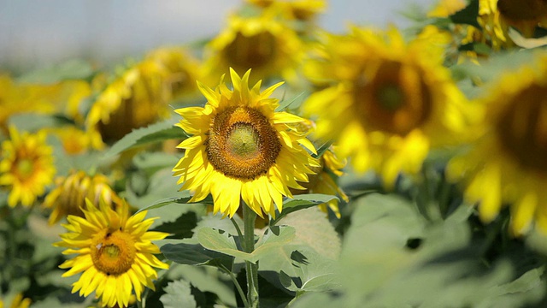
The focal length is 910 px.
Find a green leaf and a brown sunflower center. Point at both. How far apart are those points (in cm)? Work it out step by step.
Green leaf: at (147, 136), depth ≈ 124.0 cm
Brown sunflower center: at (393, 98), depth ≈ 89.9 cm
Difference in the image plane ≈ 29.3 cm
Depth difference = 124.0 - 89.9 = 34.1 cm
Straight-line distance = √(difference in the image plane² + depth difference²) = √(29.3² + 34.1²) = 45.0 cm
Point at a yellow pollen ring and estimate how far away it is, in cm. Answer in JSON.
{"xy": [242, 143], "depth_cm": 110.3}
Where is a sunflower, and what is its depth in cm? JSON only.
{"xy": [384, 100], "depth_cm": 90.5}
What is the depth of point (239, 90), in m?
1.091
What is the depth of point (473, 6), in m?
1.157
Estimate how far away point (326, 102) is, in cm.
90.6
